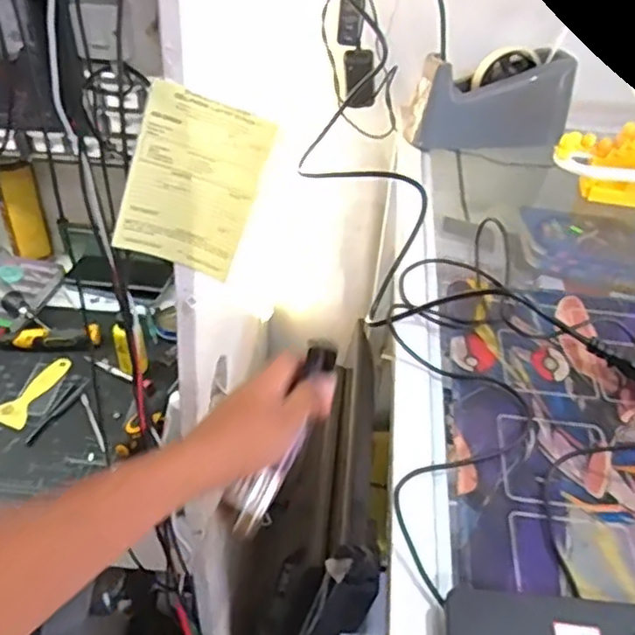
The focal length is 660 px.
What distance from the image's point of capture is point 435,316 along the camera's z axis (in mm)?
581

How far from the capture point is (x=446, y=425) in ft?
1.603

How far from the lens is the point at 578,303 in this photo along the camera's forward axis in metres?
0.592

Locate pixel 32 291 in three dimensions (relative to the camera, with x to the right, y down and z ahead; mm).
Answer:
(-432, -39, 1008)

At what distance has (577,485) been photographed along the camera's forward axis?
1.464 feet

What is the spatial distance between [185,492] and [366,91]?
575mm

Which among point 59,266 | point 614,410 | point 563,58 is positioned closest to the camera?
point 614,410

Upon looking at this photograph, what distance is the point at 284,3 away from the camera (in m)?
0.786

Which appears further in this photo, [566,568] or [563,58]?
[563,58]

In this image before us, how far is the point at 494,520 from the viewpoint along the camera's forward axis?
1.414 ft

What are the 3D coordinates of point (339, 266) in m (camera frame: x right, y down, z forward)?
(0.037, -0.084, 1.094)

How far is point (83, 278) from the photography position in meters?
1.042

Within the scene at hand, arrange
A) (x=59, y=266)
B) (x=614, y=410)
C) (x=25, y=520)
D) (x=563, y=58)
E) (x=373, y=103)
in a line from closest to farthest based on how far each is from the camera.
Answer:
(x=25, y=520) < (x=614, y=410) < (x=563, y=58) < (x=373, y=103) < (x=59, y=266)

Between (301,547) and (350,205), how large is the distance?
0.514 meters

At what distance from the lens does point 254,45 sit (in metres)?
0.815

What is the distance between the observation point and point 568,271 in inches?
34.08

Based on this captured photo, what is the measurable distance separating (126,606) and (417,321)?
0.834 meters

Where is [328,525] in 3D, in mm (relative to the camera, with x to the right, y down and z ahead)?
(15, 276, 882)

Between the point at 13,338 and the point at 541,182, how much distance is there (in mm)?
761

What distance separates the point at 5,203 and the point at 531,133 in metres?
0.761

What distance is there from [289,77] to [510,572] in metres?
0.670

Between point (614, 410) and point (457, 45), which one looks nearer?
point (614, 410)

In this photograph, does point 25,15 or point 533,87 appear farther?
point 533,87
